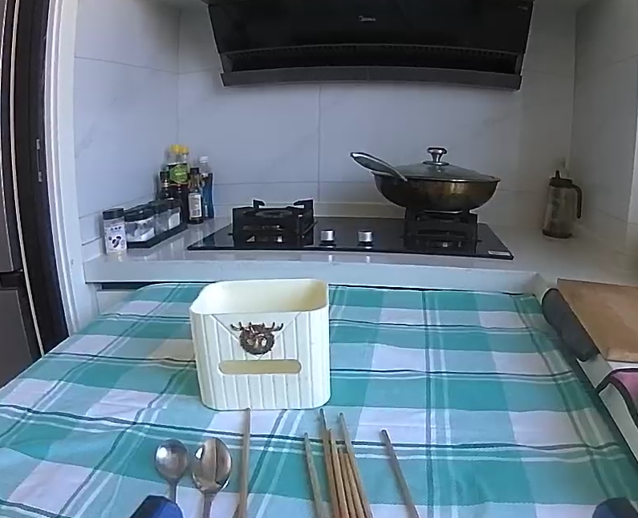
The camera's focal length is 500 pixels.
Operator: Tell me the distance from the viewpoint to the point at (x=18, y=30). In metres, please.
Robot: 0.925
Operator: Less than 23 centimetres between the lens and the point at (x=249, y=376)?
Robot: No.
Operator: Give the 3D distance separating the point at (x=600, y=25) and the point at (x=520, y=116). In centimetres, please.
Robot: 40.8
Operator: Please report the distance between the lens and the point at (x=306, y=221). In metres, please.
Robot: 1.337
